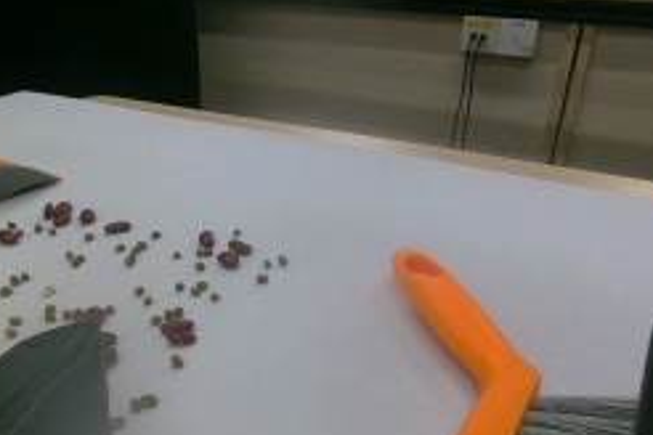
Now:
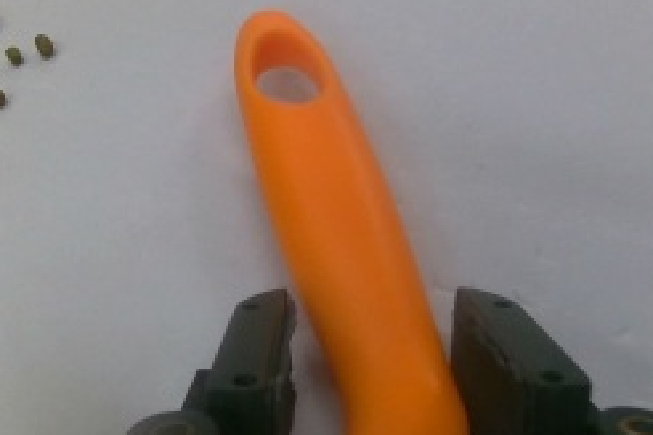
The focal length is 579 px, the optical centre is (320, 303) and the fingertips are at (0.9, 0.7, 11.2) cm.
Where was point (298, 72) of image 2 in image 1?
[423, 271]
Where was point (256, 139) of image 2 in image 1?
[412, 290]
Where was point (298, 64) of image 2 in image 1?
[424, 267]
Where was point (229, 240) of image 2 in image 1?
[402, 333]
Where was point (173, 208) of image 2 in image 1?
[369, 321]
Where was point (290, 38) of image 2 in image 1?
[423, 253]
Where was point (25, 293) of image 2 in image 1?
[301, 350]
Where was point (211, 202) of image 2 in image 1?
[388, 320]
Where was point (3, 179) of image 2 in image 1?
[276, 309]
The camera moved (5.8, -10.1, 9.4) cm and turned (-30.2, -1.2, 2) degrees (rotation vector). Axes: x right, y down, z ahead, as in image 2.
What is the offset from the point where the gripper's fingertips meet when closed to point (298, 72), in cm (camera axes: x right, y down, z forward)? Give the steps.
Same point in image 1: (423, 271)
Lens distortion: small
Without the rotation = (423, 271) rotated by (30.2, 1.2, -2) degrees = (450, -84)
Disparity in y = -84 - 72 = -156 px
Pixels from centre = -84 - 303 = -387 px
Depth = (focal length · move down - pixels from centre · move ahead) / disparity = (579 · (-10.1) - (-387) · 9.4) / (-156) = (-5847.9 - (-3637.8)) / (-156) = -2210.1 / (-156) = 14.2 cm
Right of the camera = (x - centre x) · depth / focal length = (298 - 320) · 14.2 / 579 = -0.5 cm
Down from the camera = (y - centre y) · depth / focal length = (72 - 303) · 14.2 / 579 = -5.7 cm
From the fingertips = (right, down, depth) - fingertips = (-0.5, -5.7, 14.2) - (0.9, 0.7, 11.2) = (-1.4, -6.4, 3.0) cm
If I closed now, would that point be between the fingertips? no
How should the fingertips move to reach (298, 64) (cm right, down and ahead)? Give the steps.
Same point in image 1: (424, 267)
Lens distortion: small
Without the rotation = (424, 267) rotated by (30.2, 1.2, -2) degrees = (452, -90)
Disparity in x = 452 - 298 = 154 px
Pixels from centre = 452 - 320 = 132 px
Depth = (focal length · move right - pixels from centre · move ahead) / disparity = (579 · 5.8 - 132 · 9.4) / 154 = (3358.2 - 1240.8) / 154 = 2117.4 / 154 = 13.7 cm
Right of the camera = (x - centre x) · depth / focal length = (298 - 320) · 13.7 / 579 = -0.5 cm
Down from the camera = (y - centre y) · depth / focal length = (64 - 303) · 13.7 / 579 = -5.7 cm
From the fingertips = (right, down, depth) - fingertips = (-0.5, -5.7, 13.7) - (0.9, 0.7, 11.2) = (-1.4, -6.4, 2.5) cm
If I closed now, would that point be between the fingertips? no
